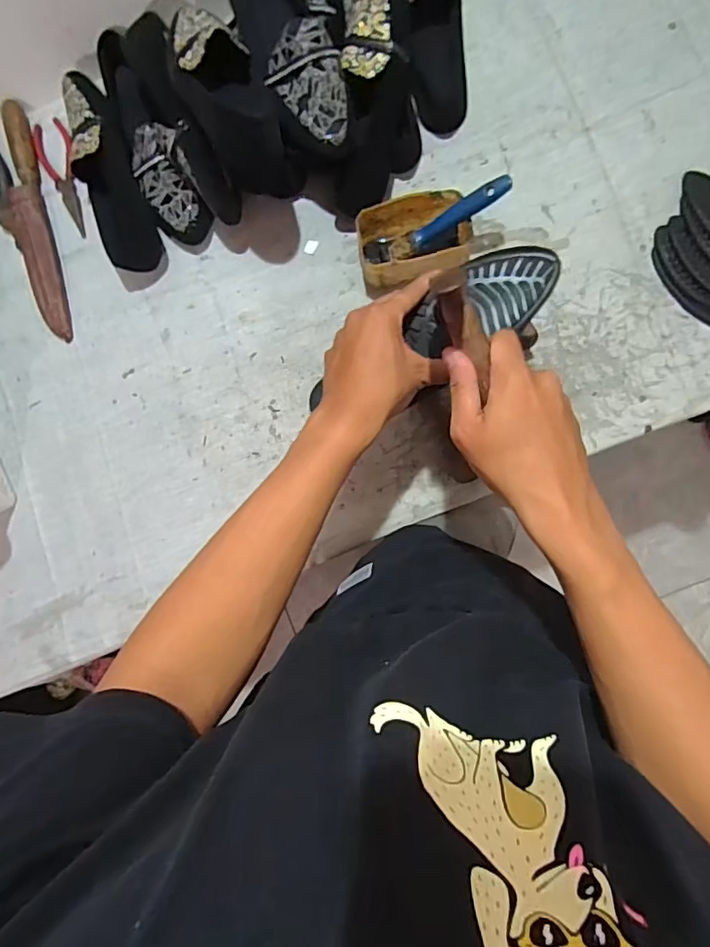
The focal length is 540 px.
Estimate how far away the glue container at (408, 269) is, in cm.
61.6
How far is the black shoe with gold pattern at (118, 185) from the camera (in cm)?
64.7
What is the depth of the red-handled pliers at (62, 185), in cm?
68.8
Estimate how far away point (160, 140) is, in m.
0.601
